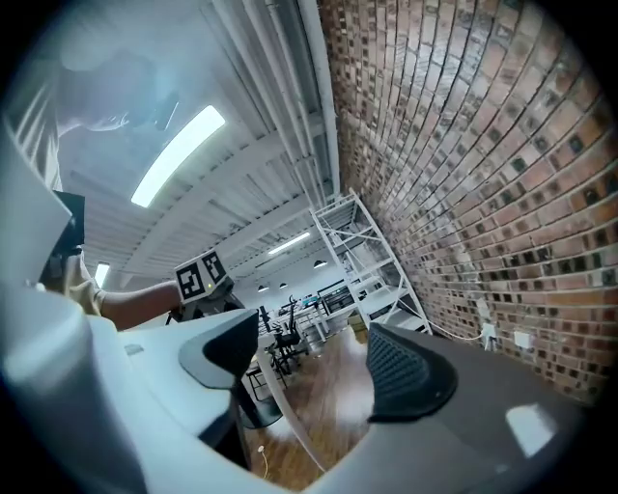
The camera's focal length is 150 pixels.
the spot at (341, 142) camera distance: 1.356m
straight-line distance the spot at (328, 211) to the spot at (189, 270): 1.652m
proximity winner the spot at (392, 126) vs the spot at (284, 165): The spot at (392, 126)
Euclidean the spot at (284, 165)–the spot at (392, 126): 1.887m
